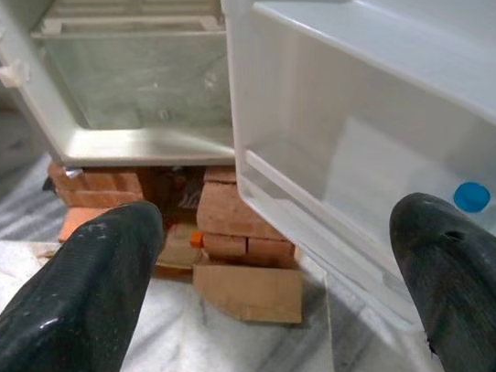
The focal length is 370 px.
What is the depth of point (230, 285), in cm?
79.5
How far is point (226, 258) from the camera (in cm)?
84.7
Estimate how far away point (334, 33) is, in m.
0.328
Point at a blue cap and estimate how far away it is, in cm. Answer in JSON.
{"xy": [472, 196], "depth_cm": 33.4}
